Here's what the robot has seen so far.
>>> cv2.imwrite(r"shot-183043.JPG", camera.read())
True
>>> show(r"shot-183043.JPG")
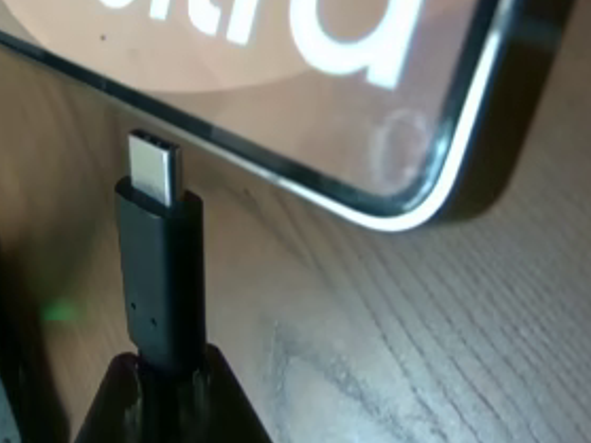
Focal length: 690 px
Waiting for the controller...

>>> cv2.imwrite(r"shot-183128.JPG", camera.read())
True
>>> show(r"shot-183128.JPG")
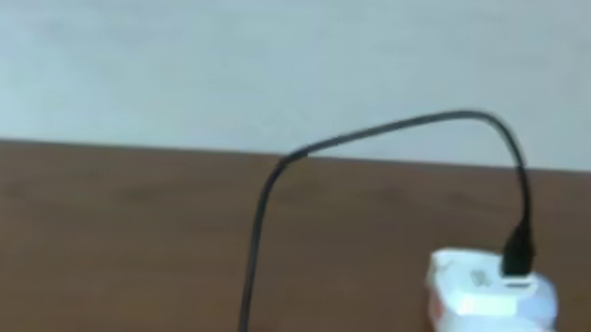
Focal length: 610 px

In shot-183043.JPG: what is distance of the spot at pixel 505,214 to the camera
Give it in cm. The camera is 28.2 centimetres from the spot at pixel 505,214.
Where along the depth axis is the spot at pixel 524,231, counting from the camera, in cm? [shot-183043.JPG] Roughly 27.8 centimetres from the viewpoint.
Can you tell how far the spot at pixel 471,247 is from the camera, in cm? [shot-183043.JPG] 28.8 centimetres from the camera.
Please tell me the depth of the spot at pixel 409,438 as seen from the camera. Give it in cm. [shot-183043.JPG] Approximately 29.6 centimetres.
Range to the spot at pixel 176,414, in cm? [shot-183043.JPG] Around 7.9 centimetres.
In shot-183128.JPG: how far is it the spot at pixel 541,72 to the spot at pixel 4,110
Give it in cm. Around 53.3 centimetres, point to point.
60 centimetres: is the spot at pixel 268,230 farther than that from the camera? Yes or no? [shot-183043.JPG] No
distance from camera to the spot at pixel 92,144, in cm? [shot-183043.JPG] Around 42.1 centimetres.
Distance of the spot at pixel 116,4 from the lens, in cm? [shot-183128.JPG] Its depth is about 57.6 centimetres.
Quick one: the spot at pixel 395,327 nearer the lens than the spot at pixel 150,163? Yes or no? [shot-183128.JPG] Yes
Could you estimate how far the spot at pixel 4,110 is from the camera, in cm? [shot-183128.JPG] Estimated at 61.9 centimetres.
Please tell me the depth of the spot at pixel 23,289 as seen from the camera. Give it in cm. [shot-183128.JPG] 41.1 centimetres, roughly.
